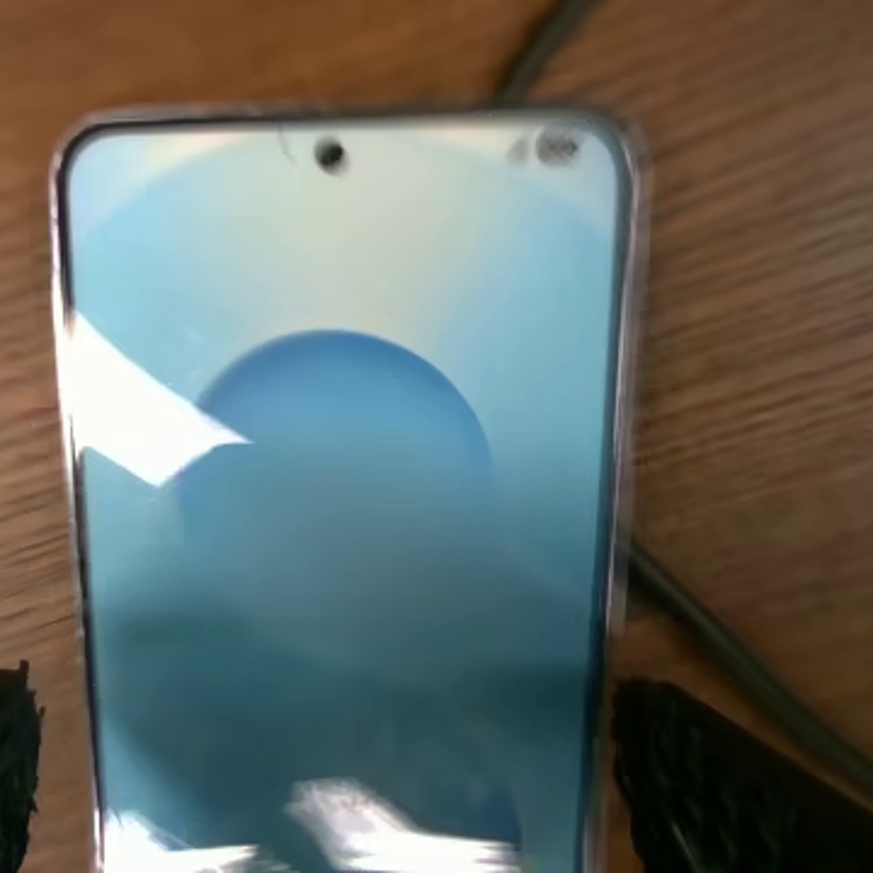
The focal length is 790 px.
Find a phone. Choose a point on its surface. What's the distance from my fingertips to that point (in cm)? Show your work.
Where the fingertips would meet: at (333, 716), depth ≈ 9.5 cm
Phone: at (347, 294), depth ≈ 9.1 cm
Ahead = object depth - fingertip depth = 9.1 - 9.5 = -0.4 cm
Right of the fingertips ≈ 0.2 cm
Down from the fingertips ≈ -5.0 cm
Straight-line distance = sqrt(ahead^2 + right^2 + down^2) = sqrt((-0.4)^2 + 0.2^2 + (-5.0)^2) = 5.0 cm
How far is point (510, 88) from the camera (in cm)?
10.2
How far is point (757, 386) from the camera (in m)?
0.109
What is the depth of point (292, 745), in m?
0.101
